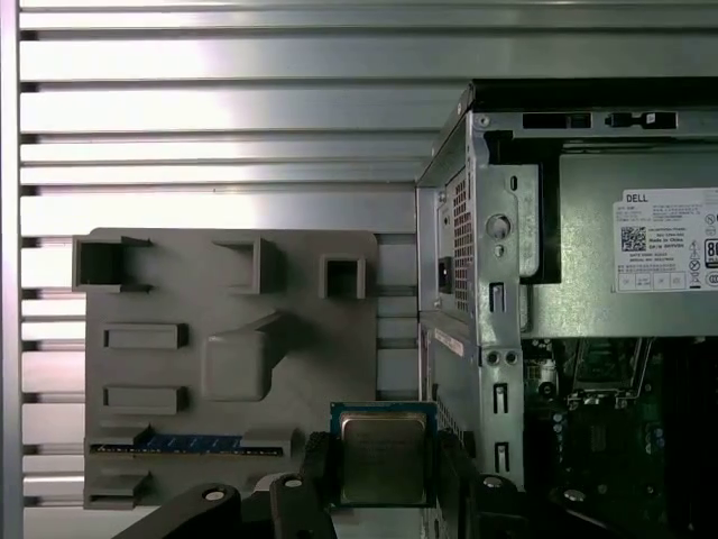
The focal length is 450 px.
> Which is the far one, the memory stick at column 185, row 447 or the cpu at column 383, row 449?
the memory stick
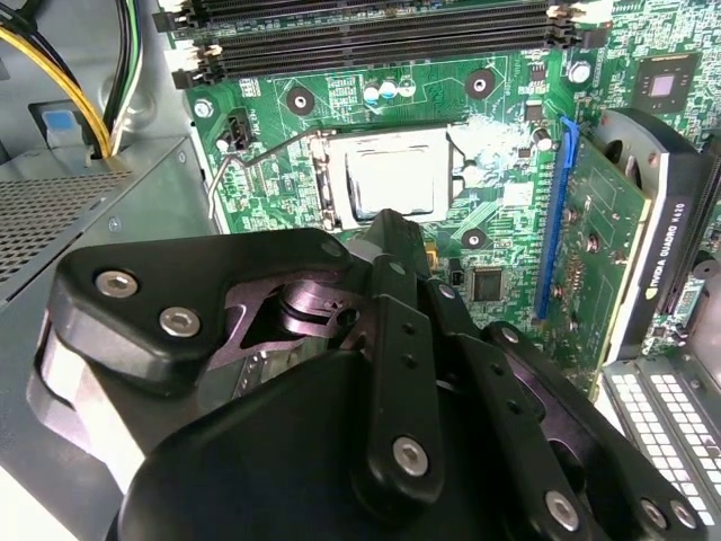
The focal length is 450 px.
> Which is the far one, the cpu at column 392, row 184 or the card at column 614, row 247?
the cpu
